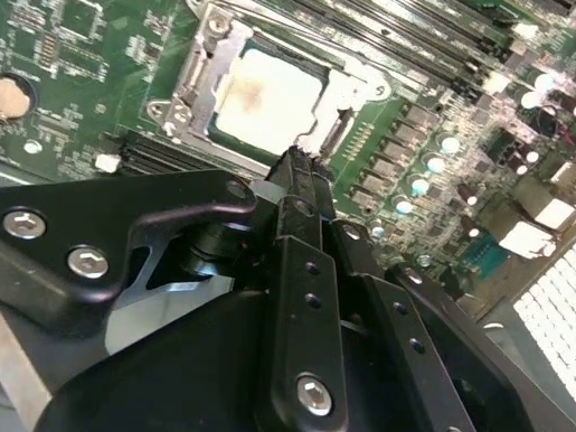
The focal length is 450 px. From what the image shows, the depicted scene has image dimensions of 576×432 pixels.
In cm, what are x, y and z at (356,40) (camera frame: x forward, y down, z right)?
(19.9, -7.9, 3.1)

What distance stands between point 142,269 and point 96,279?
0.98 inches

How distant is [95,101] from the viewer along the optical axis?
0.210 metres

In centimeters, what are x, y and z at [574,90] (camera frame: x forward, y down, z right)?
(21.8, -6.1, 13.9)

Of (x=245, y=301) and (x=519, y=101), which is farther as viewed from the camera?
(x=519, y=101)

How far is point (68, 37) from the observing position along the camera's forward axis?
194 mm

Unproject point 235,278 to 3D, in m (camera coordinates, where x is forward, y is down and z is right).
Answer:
(0.112, 0.016, -0.013)

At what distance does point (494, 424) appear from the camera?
0.090 m

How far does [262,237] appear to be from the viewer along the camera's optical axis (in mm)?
111

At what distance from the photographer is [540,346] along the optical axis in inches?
8.72

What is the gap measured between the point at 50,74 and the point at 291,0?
118 mm

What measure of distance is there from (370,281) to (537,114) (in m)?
0.175

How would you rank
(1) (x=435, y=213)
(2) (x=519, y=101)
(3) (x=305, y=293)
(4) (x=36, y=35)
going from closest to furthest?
1. (3) (x=305, y=293)
2. (4) (x=36, y=35)
3. (2) (x=519, y=101)
4. (1) (x=435, y=213)

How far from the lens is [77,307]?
0.064m

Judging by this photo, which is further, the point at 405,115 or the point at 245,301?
the point at 405,115

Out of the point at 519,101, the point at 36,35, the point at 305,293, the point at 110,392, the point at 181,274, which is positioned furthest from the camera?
the point at 519,101

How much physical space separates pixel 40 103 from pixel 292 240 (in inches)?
6.91

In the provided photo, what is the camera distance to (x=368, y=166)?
0.778ft

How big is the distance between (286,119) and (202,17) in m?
0.059

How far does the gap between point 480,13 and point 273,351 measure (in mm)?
187

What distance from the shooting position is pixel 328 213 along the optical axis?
13.3cm

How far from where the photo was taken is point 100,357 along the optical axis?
6.7 cm

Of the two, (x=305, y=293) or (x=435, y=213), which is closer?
(x=305, y=293)
